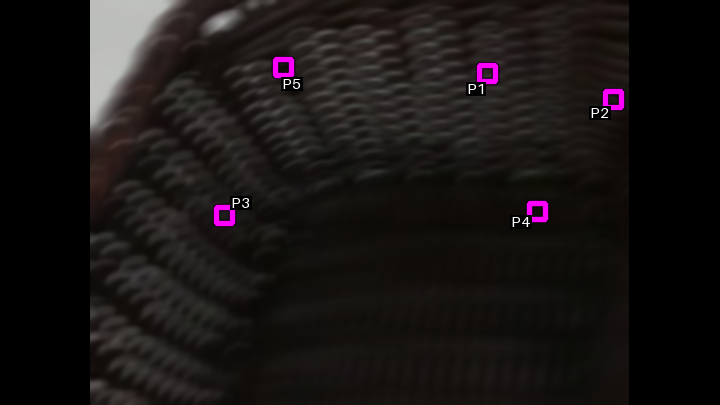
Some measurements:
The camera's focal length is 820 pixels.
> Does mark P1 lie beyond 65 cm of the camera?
nope
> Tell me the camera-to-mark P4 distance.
approx. 36.0 cm
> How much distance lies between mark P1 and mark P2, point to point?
approx. 4.9 cm
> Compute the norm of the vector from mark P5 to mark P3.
approx. 6.9 cm
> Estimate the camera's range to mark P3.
approx. 36.1 cm
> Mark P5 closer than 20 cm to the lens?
nope
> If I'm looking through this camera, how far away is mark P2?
approx. 30.6 cm
